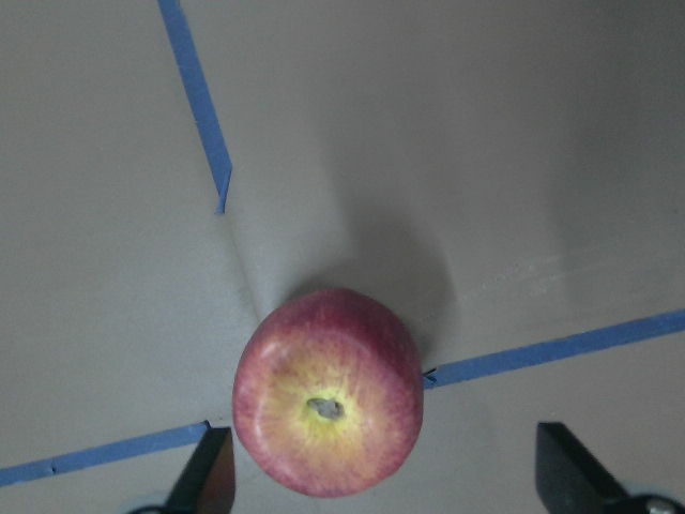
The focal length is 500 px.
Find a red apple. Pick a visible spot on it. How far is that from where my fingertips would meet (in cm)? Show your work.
Where the fingertips would meet: at (381, 437), depth ≈ 16.0 cm
Red apple: at (329, 388), depth ≈ 16.8 cm
Ahead = object depth - fingertip depth = 16.8 - 16.0 = 0.8 cm
Right of the fingertips ≈ -1.7 cm
Down from the fingertips ≈ -1.4 cm
Total distance = √(ahead² + right² + down²) = √(0.8² + (-1.7)² + (-1.4)²) = 2.3 cm
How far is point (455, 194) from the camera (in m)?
0.210
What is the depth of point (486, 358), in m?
0.222
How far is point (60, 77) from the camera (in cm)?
21.7
